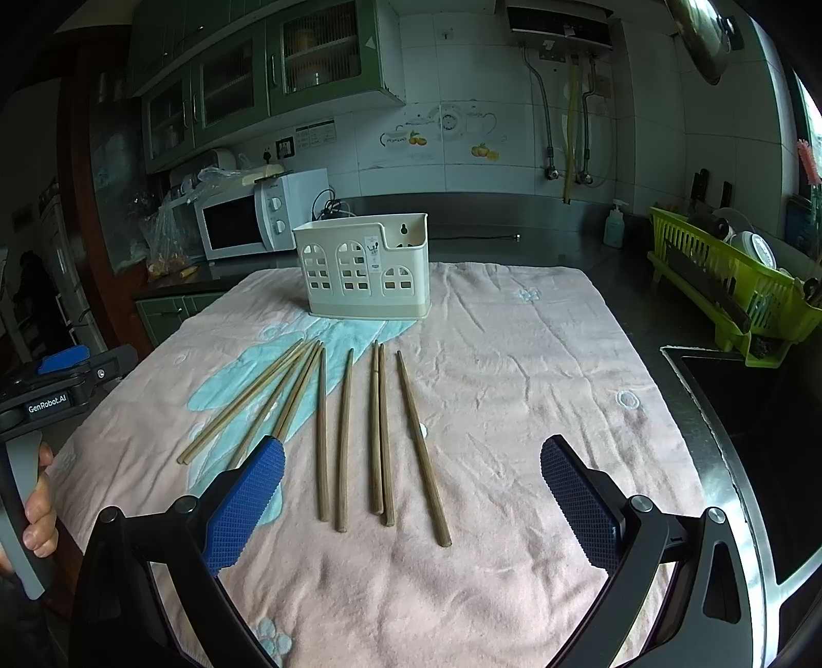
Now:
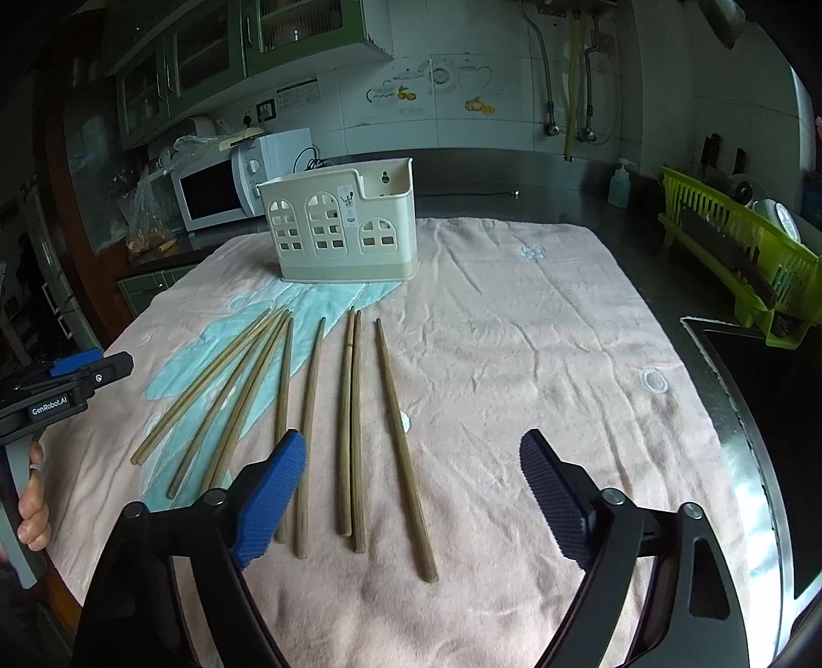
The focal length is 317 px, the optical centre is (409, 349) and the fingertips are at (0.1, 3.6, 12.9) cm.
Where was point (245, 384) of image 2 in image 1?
[286, 400]
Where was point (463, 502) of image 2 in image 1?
[469, 488]
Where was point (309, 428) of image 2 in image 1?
[345, 435]
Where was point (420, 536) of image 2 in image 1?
[437, 513]
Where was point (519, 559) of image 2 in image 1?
[513, 530]
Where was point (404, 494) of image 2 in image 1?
[424, 483]
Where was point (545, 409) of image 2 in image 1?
[533, 422]
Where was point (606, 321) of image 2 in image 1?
[588, 353]
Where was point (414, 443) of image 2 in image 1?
[431, 446]
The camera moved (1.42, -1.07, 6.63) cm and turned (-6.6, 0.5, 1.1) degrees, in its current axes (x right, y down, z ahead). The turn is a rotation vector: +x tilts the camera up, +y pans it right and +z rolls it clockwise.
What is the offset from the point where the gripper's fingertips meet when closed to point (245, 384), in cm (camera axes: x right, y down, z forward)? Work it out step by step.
Match in image 1: (286, 400)
Lens distortion: too large to triangulate
Depth ≈ 26.5 cm
Right of the camera ≈ -15.3 cm
Down from the camera ≈ 3.2 cm
Offset = (right, down, depth) - fingertips = (-15.3, 3.2, 26.5) - (0.1, 3.6, 12.9) = (-15.4, -0.4, 13.6) cm
Would the fingertips close on that exact spot? no
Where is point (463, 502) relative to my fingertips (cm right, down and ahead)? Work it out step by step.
Match in image 1: (469, 488)
Lens distortion: small
Without the rotation = (469, 488) rotated by (6.6, -0.5, -1.1) degrees = (466, 445)
Shift in y = 445 - 502 = -57 px
Pixels from centre = 445 - 349 = 96 px
Depth = (focal length · move down - pixels from centre · move ahead) / shift = (317 · (-1.07) - 96 · 6.63) / (-57) = (-339.19 - 636.48) / (-57) = -975.67 / (-57) = 17.1 cm
Right of the camera ≈ 3.2 cm
Down from the camera ≈ 9.1 cm
Offset = (right, down, depth) - fingertips = (3.2, 9.1, 17.1) - (0.1, 3.6, 12.9) = (3.1, 5.5, 4.2) cm
Would the fingertips close on that exact spot? no
